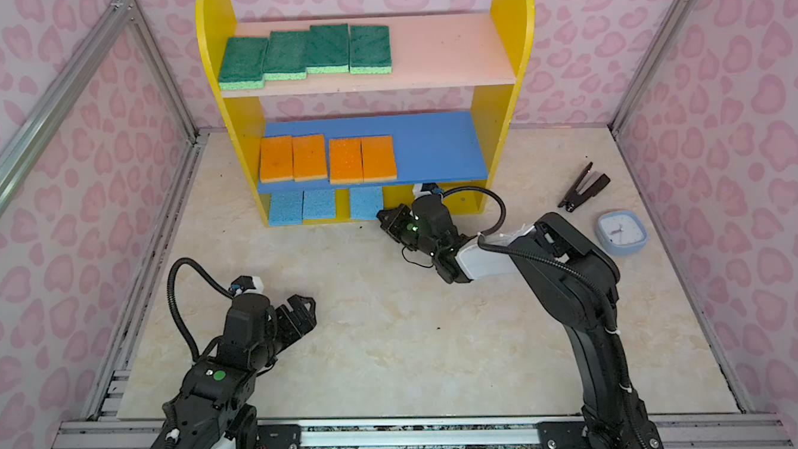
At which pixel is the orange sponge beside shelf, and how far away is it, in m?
(379, 161), 0.954 m
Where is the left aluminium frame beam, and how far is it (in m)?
(25, 141), 0.672 m
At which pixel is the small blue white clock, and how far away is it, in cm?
(620, 232), 97.8 cm
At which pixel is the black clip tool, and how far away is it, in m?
(594, 187), 1.069 m
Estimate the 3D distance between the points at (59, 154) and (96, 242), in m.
0.200
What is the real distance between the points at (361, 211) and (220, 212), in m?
0.345
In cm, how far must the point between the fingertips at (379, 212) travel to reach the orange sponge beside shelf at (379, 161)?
12.4
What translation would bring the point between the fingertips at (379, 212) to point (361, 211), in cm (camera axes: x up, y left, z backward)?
0.2, 4.0, 0.8
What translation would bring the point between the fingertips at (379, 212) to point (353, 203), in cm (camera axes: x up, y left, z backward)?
2.1, 5.7, 0.6
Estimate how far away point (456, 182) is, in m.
0.971
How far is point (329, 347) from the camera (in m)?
0.862
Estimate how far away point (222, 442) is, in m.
0.617
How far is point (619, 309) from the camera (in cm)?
90.8
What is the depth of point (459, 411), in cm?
78.7
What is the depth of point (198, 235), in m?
1.029
